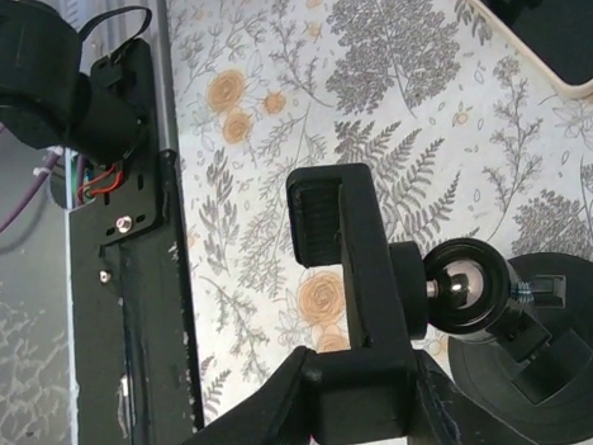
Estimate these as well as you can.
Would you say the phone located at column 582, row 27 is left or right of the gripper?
Right!
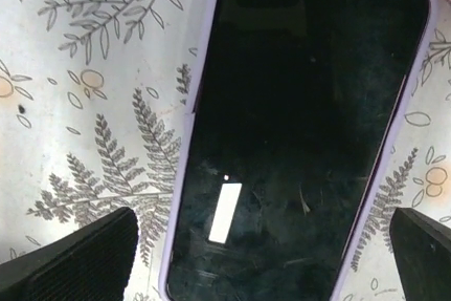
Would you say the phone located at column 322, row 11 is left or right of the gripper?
Right!
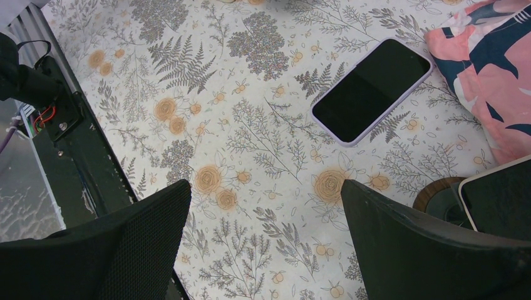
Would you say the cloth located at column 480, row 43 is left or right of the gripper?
Right!
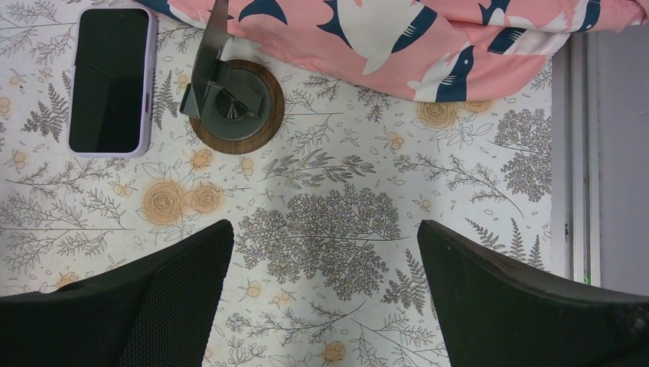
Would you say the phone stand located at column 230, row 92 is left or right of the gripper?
Left!
